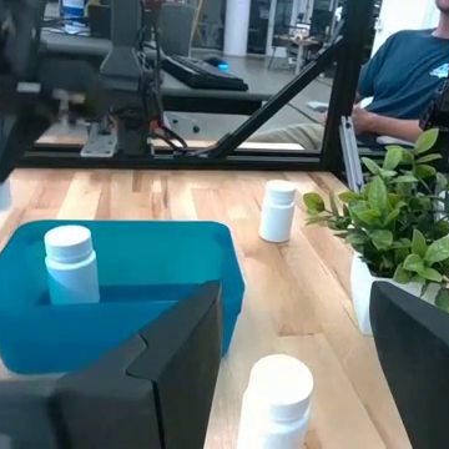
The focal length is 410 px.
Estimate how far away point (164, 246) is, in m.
0.417
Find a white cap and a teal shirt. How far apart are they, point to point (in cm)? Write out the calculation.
White cap: pixel (278, 392), depth ~ 21.9 cm
Teal shirt: pixel (405, 70), depth ~ 114.9 cm
Gap across the image ~ 67.6 cm
Depth gap = 114.9 - 21.9 = 93.0 cm
Distance = sqrt(gap across the image**2 + depth gap**2) = sqrt(67.6**2 + 93.0**2) = 115.0 cm
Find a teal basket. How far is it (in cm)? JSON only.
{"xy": [160, 256], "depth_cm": 41.9}
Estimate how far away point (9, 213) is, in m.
0.502
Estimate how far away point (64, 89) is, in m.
0.322
